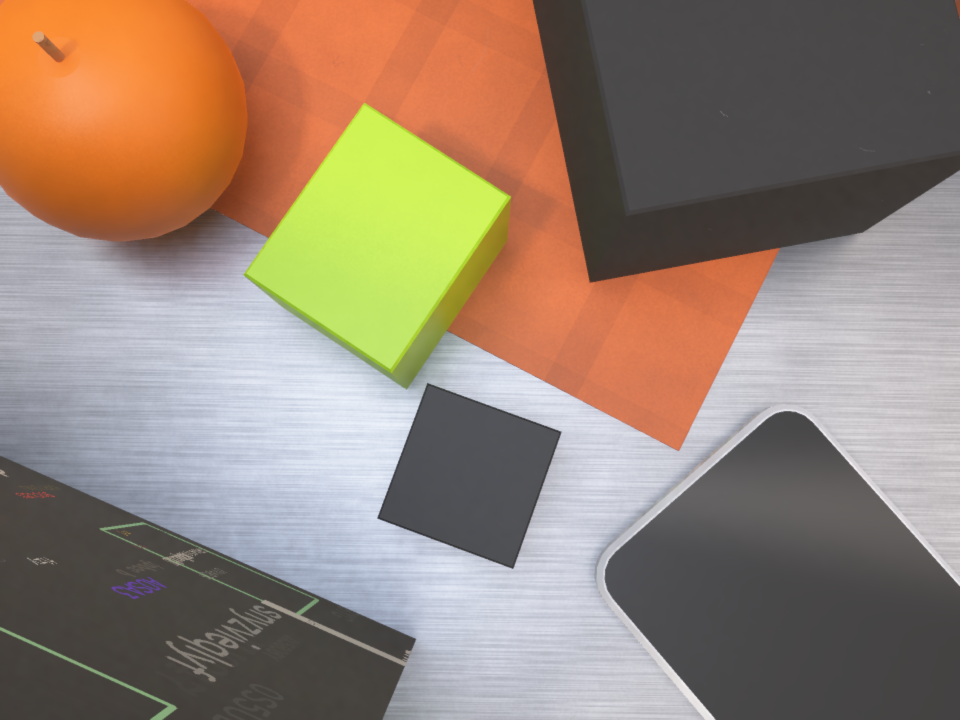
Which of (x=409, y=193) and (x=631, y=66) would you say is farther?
(x=409, y=193)

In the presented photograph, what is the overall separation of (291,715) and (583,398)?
5.35 inches

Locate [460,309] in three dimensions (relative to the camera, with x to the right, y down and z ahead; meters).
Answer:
(-0.006, -0.014, 0.270)

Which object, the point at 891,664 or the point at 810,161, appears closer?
the point at 810,161

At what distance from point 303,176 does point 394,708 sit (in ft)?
0.501

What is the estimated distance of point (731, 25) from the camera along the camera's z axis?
20.5 cm

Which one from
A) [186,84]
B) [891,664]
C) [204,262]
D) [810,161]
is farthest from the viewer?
[204,262]

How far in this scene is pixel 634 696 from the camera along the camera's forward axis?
0.854ft

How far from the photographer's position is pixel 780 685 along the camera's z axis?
0.252 metres

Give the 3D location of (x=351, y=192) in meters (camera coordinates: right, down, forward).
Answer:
(-0.031, -0.041, 0.230)

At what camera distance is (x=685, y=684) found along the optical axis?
0.253 metres

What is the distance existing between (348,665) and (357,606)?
0.061 metres

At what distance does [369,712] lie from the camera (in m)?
0.176

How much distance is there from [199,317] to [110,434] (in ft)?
0.136

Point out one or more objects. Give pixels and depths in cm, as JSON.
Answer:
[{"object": "block", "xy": [384, 245], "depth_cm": 22.8}]

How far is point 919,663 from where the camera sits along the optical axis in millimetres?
253

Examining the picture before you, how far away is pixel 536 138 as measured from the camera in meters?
0.278

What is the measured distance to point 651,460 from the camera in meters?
0.268
